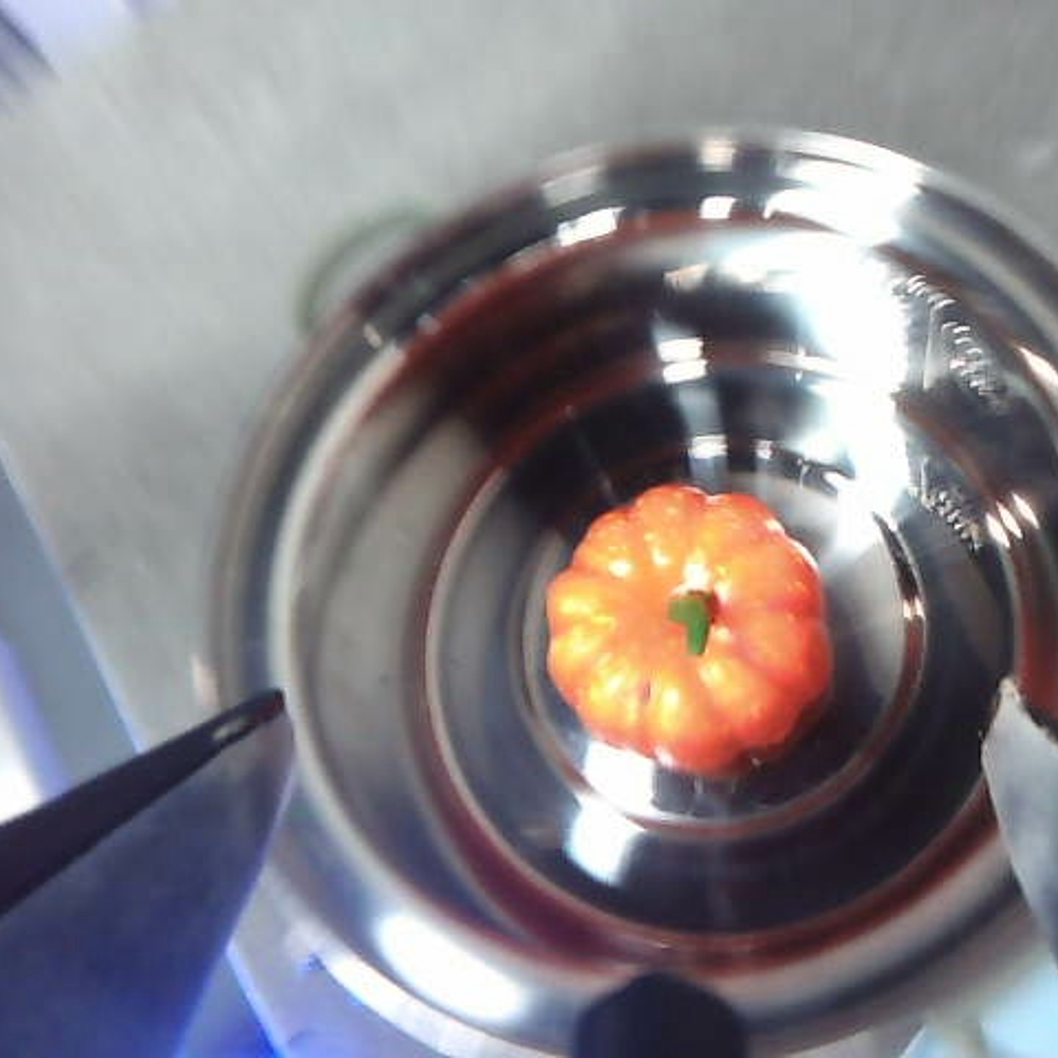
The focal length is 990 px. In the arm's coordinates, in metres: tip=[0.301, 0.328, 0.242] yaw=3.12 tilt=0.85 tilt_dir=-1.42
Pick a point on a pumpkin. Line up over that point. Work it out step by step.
Pumpkin: pixel (691, 627)
Where the gripper would land: (745, 881)
Error right in the picture ≈ -0.007 m
Error up in the picture ≈ 0.055 m
Picture right, in the arm's axes = (cos(yaw), sin(yaw)) = (cos(3.12), sin(3.12)) = (-1.000, 0.022)
Picture up, in the arm's axes = (-sin(yaw), cos(yaw)) = (-0.022, -1.000)
Move = error right * picture right + error up * picture up = -0.007 * (-1.000, 0.022) + 0.055 * (-0.022, -1.000) = (0.006, -0.055) m
New position = tip + move = (0.301, 0.328) + (0.006, -0.055) = (0.307, 0.273) m
Length of the move = sqrt(0.006^2 + (-0.055)^2) = 0.055 m
Already lined up (within 0.02 m)? 0.055 >= 0.02, so no
